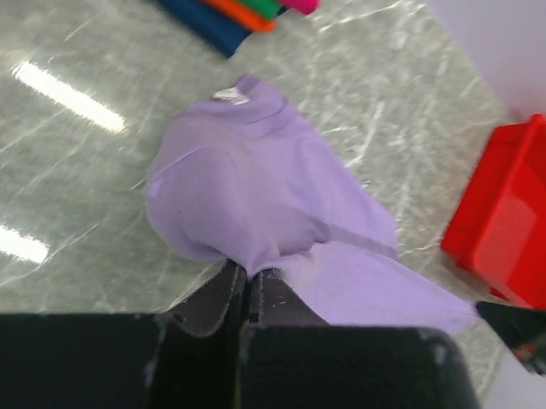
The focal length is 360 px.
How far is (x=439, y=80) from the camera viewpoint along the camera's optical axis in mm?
590

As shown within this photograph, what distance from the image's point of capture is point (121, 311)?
15.62 inches

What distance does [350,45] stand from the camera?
49.7cm

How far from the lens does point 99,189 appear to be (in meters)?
0.370

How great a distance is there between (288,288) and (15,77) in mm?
360

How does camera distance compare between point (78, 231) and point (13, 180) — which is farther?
point (78, 231)

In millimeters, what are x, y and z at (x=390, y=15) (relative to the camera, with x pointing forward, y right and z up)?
(523, 171, 276)

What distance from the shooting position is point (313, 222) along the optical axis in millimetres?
488

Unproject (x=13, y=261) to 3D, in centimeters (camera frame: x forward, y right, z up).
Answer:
(34.2, -25.3, -5.5)

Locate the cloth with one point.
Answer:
(243, 195)

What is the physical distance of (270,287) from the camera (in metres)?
0.096

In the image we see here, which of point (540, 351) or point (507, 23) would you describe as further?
point (507, 23)

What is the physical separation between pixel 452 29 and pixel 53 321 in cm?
69.3

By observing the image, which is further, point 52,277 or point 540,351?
point 540,351

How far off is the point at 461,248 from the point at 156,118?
52.0 cm

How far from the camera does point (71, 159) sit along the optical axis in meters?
0.355

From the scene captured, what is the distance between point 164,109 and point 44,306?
0.241 m

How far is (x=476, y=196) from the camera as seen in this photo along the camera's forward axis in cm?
62.8
